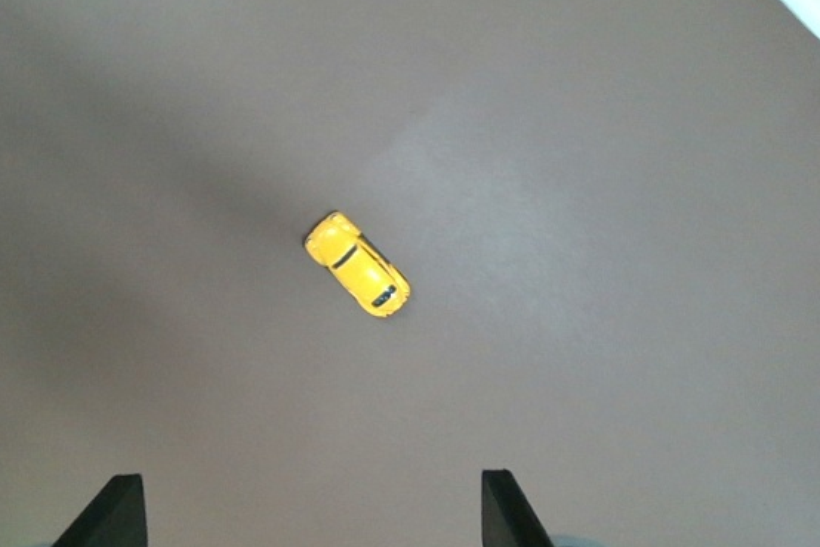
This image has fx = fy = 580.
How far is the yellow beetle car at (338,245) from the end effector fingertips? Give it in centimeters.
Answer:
34.9
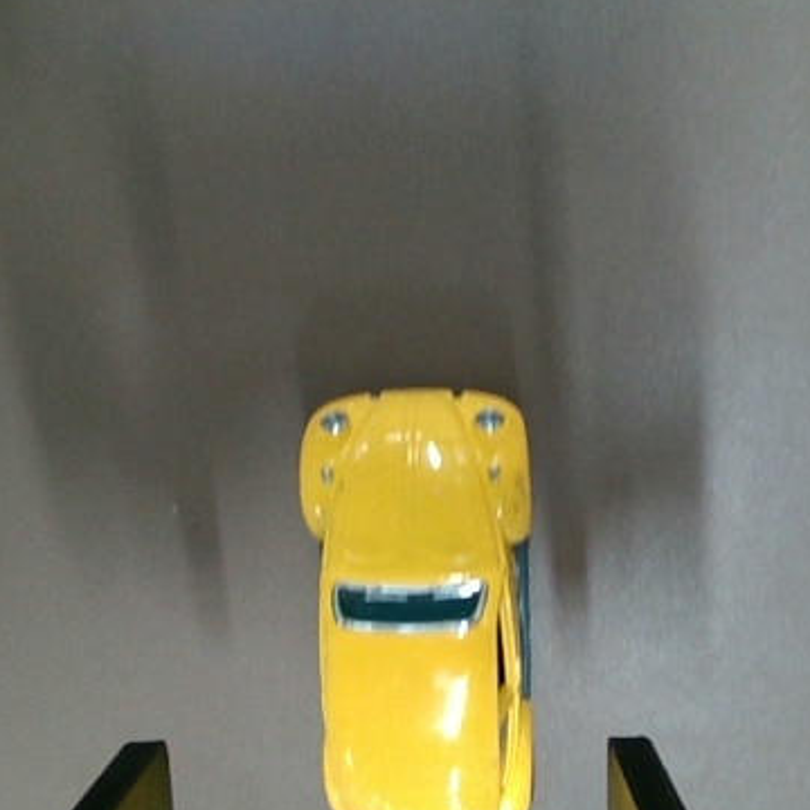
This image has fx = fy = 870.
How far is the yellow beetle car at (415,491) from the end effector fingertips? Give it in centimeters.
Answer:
5.2
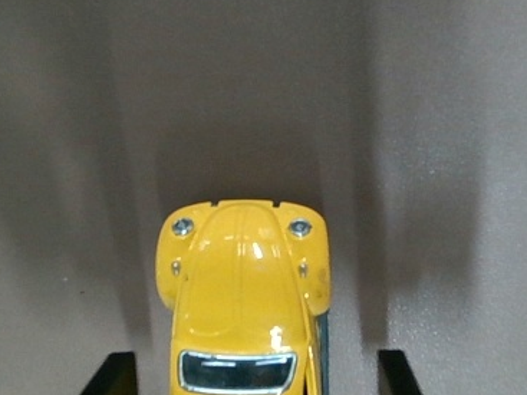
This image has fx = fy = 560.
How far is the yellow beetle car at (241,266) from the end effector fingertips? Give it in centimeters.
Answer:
5.1
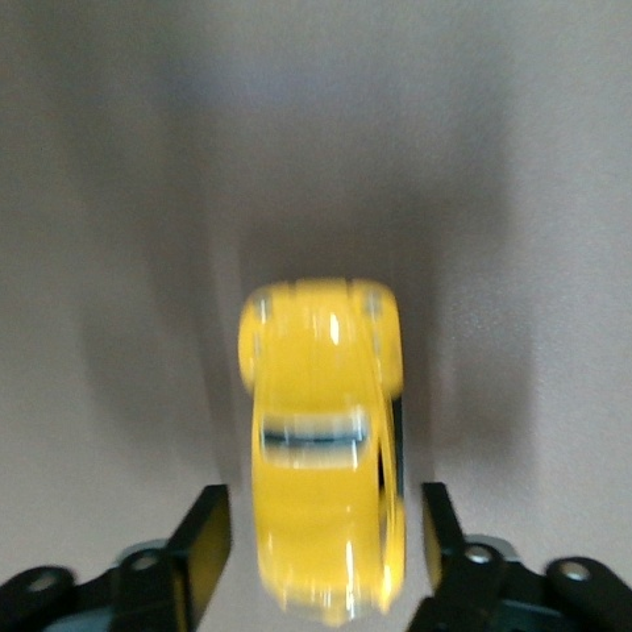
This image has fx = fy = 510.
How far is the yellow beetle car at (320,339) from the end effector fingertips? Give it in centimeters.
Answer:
6.3
